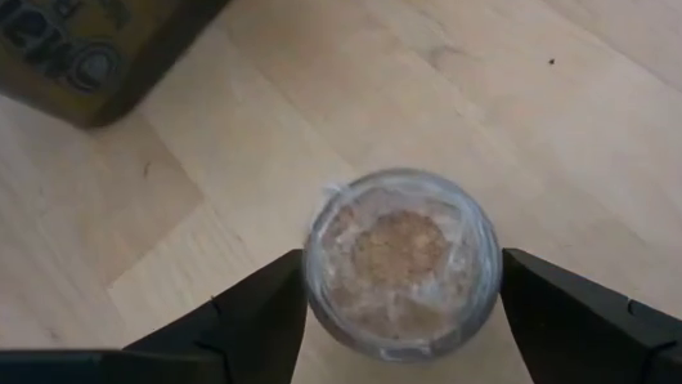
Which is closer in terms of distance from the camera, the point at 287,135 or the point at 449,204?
the point at 449,204

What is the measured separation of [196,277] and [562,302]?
0.118 metres

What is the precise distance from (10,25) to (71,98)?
31 mm

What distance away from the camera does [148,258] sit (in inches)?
6.11

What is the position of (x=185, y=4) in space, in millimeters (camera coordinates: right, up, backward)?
(-60, 73, -163)

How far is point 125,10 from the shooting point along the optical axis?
0.144 metres

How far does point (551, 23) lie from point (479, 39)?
0.027m

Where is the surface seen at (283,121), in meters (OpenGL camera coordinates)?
(-0.022, 0.027, -0.162)

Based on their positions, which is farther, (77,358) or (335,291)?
(335,291)

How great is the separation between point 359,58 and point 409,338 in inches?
4.58

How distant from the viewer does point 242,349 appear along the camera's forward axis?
65 mm

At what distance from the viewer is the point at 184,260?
0.498 feet

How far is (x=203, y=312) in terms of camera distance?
7.1 centimetres

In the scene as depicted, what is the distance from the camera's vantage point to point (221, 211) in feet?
0.508

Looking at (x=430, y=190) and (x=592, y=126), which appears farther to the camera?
(x=592, y=126)

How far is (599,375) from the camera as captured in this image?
0.216 ft

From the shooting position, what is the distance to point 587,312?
0.224 feet
